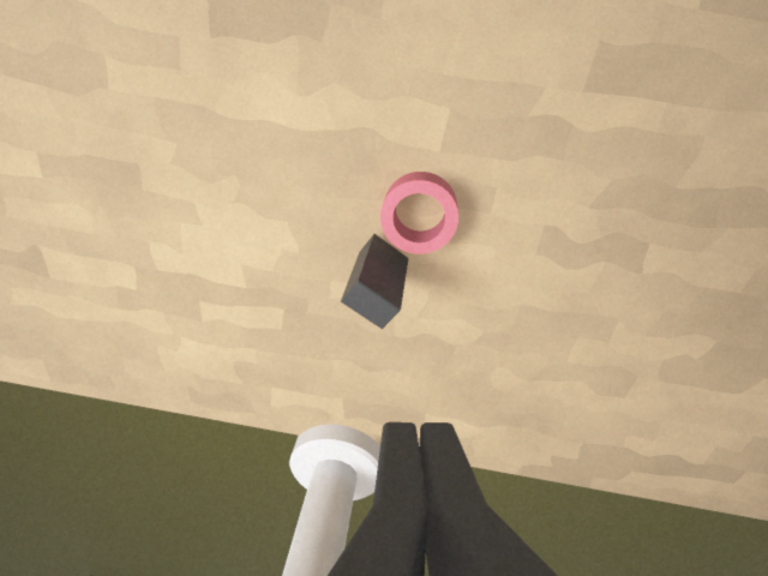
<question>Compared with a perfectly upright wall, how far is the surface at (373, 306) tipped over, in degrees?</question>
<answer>90</answer>
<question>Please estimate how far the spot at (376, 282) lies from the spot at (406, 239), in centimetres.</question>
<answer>4.1</answer>
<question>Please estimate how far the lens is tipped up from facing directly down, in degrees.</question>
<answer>32</answer>
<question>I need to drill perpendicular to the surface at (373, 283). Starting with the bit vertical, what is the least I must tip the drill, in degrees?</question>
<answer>89</answer>
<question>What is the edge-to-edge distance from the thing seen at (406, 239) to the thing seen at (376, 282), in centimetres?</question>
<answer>0.9</answer>
